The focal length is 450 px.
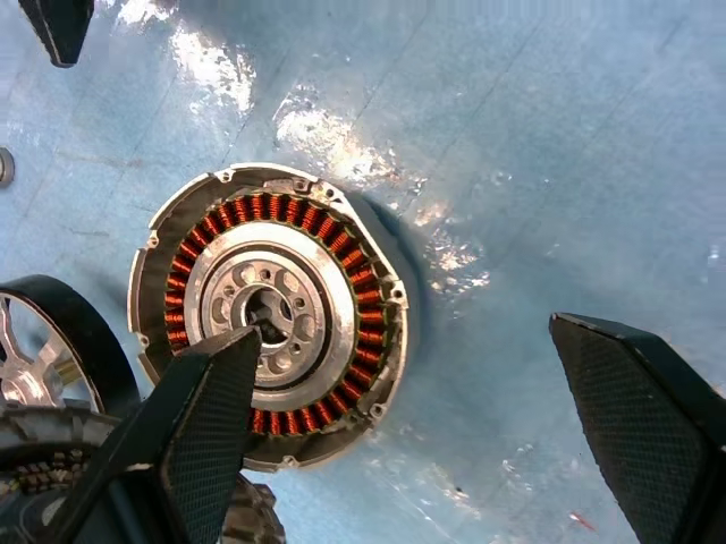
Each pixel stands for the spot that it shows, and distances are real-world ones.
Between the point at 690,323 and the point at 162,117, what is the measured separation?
0.670 feet

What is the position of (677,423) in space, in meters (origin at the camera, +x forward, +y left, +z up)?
(0.063, -0.045, -0.021)

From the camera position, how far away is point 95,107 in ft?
0.618

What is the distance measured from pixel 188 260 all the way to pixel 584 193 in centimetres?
13.7

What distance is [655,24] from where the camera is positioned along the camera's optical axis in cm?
12.8

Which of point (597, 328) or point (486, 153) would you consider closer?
point (597, 328)

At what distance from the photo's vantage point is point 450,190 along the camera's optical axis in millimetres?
153

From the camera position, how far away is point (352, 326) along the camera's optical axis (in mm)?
140

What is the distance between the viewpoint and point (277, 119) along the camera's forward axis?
0.168 m

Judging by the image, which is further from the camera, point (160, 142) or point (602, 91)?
point (160, 142)

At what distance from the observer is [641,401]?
0.233 ft

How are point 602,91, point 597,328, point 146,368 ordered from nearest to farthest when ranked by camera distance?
point 597,328 < point 602,91 < point 146,368

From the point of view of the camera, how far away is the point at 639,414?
0.234ft

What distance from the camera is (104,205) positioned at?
0.195 m

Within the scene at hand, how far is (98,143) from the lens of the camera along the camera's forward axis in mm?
191

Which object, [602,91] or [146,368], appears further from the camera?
[146,368]

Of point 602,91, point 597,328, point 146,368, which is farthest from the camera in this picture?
point 146,368

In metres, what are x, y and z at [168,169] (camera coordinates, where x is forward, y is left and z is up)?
(0.184, 0.080, 0.045)

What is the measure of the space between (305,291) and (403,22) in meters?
0.096

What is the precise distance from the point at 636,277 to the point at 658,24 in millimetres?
74

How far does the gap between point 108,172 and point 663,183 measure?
0.210m

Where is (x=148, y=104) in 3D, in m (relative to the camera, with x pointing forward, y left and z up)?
(0.182, 0.088, 0.071)
